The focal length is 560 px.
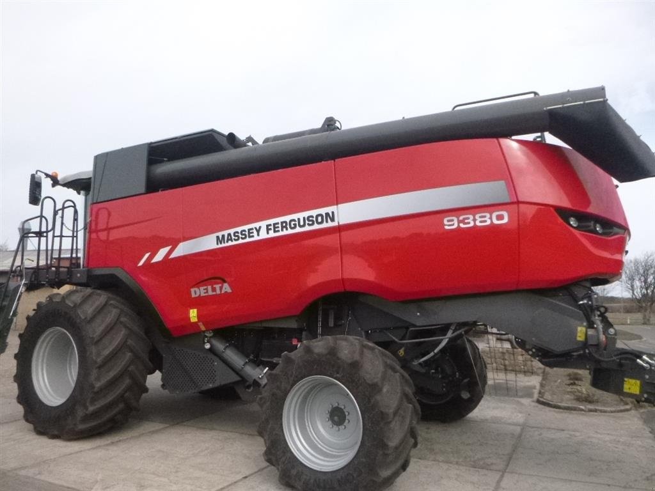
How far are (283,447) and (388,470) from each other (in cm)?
86

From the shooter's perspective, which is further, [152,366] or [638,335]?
[638,335]

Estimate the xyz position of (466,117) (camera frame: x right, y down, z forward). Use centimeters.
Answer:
(109, -100, 441)

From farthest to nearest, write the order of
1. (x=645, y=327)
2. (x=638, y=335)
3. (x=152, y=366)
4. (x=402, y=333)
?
(x=645, y=327)
(x=638, y=335)
(x=152, y=366)
(x=402, y=333)

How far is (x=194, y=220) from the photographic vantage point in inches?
209

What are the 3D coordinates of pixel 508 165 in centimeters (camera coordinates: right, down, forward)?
(132, -58, 410)

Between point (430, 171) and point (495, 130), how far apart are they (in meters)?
0.60

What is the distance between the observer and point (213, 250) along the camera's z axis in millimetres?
5145

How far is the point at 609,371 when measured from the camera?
4.14 m

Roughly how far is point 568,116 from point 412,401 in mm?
2299

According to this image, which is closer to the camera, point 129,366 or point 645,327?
point 129,366

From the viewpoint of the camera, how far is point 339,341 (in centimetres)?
415

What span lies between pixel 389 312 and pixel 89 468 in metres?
2.72

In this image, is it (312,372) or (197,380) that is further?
(197,380)

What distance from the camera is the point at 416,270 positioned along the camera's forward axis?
4.23 meters

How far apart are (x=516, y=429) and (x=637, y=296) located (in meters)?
38.0

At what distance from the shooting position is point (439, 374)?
5703 millimetres

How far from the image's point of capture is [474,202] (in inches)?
162

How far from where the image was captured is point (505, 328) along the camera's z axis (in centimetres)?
414

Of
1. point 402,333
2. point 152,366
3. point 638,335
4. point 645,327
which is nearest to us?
point 402,333

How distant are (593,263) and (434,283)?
3.67ft

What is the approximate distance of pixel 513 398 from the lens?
300 inches

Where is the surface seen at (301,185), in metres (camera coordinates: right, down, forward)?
(-0.22, -0.51, 4.79)
